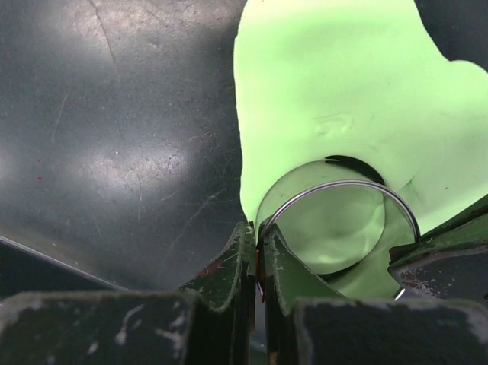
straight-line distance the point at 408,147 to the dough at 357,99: 3.3 cm
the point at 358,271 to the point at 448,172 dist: 6.6 cm
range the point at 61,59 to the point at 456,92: 16.5 cm
